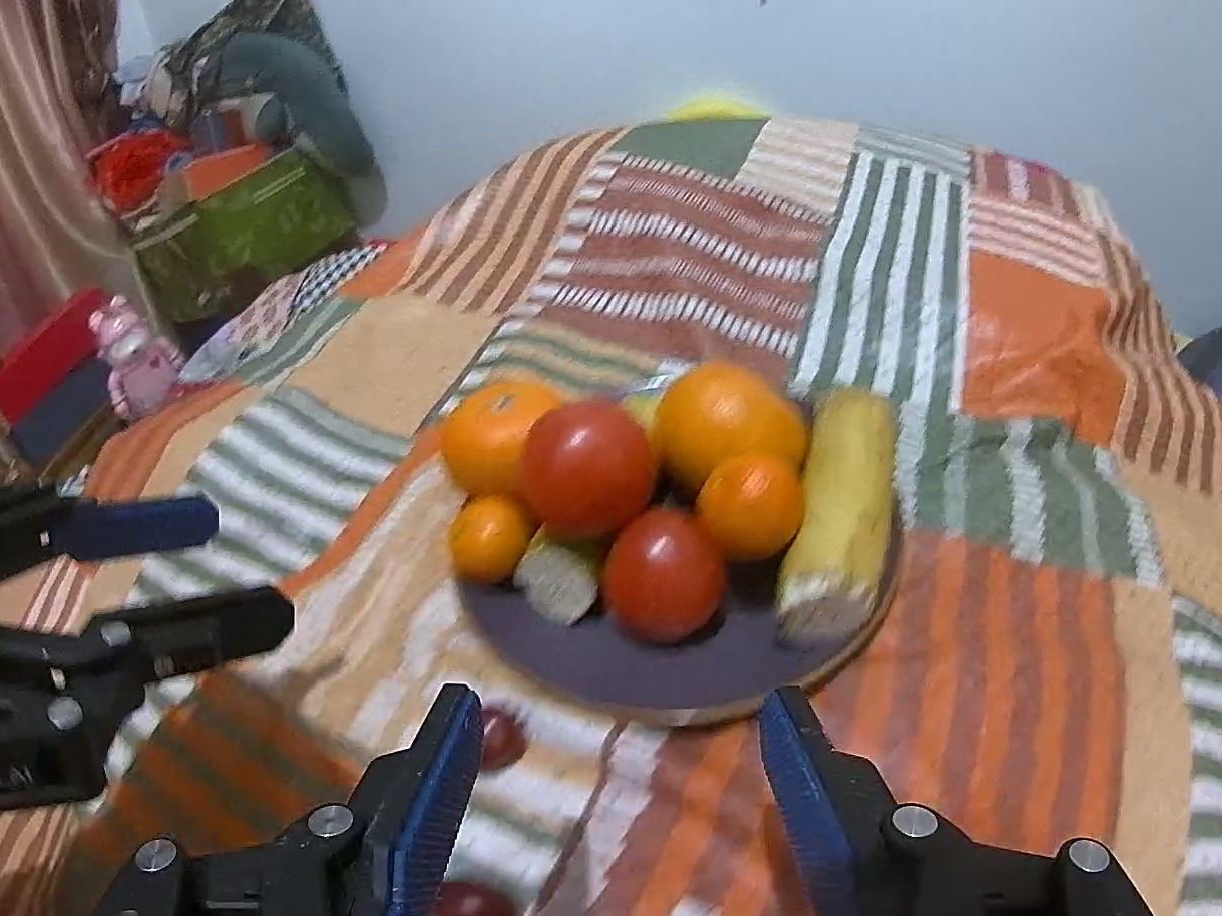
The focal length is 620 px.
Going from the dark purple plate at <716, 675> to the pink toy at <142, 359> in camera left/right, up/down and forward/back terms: 76.0 cm left, 33.8 cm up and 49.6 cm forward.
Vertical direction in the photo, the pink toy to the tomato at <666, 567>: down.
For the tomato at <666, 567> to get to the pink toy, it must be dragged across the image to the left.
